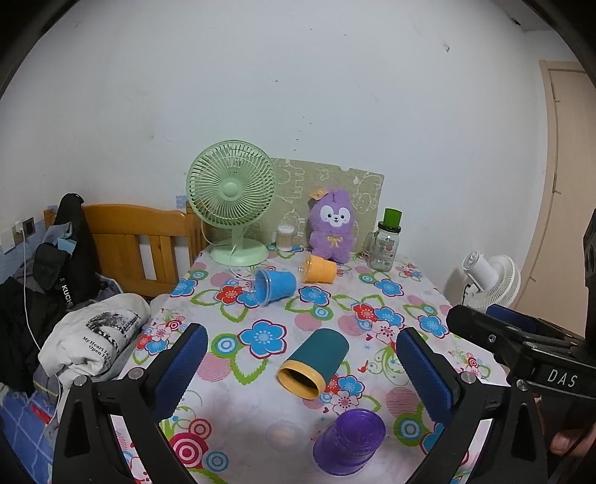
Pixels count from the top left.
> how far apart the plain white wall at x=298, y=93 and the flower-patterned tabletop at x=260, y=416
Answer in millimetres.
782 mm
> For the log: distance between the blue cup at x=274, y=285 and the orange cup at x=320, y=268 in millimetres?
140 mm
> I need to know which of the flower-patterned tabletop at x=260, y=416 and the translucent purple plastic cup at x=348, y=440 is farther from the camera.
the flower-patterned tabletop
> Compute the depth of the wooden headboard at x=137, y=242 in camera coordinates. Answer in millimetres.
706 mm
> Find the depth of the orange cup at x=320, y=268. Answer in millimetres.
542 mm
> What's the distance from my viewpoint to the point at x=237, y=442 in millimetres?
201 mm
> Pick the nearer of the plain white wall at x=298, y=93 and the blue cup at x=274, y=285.
the blue cup
> Is it the point at x=379, y=344 or the point at x=311, y=259 that's farther from the camera?
the point at x=311, y=259
